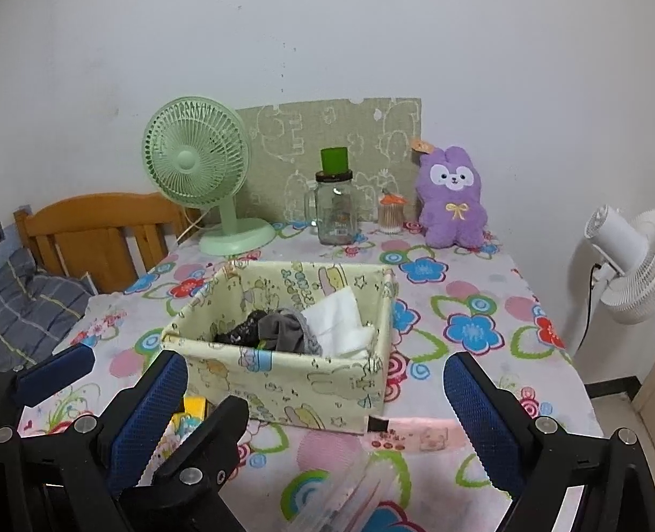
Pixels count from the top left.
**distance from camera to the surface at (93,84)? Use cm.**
68.1 cm

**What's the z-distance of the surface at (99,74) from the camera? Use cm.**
66.7 cm

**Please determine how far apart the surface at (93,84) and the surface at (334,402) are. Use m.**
1.038 m

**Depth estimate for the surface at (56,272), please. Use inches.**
39.7 in

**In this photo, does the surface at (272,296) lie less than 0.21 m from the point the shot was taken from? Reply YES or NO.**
NO

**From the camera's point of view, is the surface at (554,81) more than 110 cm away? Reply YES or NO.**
NO

